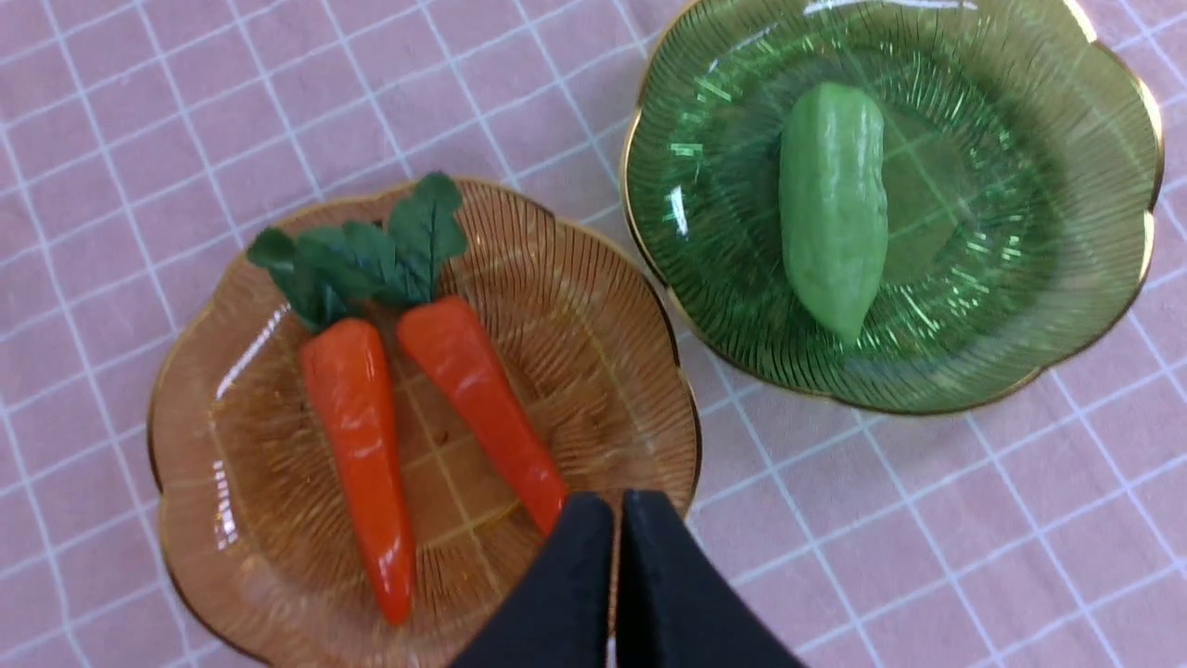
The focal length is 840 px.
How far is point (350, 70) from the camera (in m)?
0.46
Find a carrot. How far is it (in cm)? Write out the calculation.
Location: (344, 358)
Opposite edges: (293, 240), (414, 565)
Apparent size = sqrt((414 - 293)^2 + (565 - 240)^2) = 347 px
Real size: about 16.0 cm
Distance from the camera = focal length * real size / apparent size = 840 * 16.0 / 347 = 38.7 cm
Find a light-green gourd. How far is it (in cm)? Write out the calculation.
Location: (830, 151)
Opposite edges: (828, 82), (838, 336)
Apparent size = sqrt((838 - 828)^2 + (336 - 82)^2) = 254 px
Real size: about 12.1 cm
Distance from the camera = focal length * real size / apparent size = 840 * 12.1 / 254 = 40.0 cm
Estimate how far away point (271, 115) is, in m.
0.46
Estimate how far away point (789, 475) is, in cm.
39.8
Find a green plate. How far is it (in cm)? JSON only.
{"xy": [1024, 128], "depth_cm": 42.9}
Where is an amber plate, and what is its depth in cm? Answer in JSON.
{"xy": [257, 541], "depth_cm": 39.7}
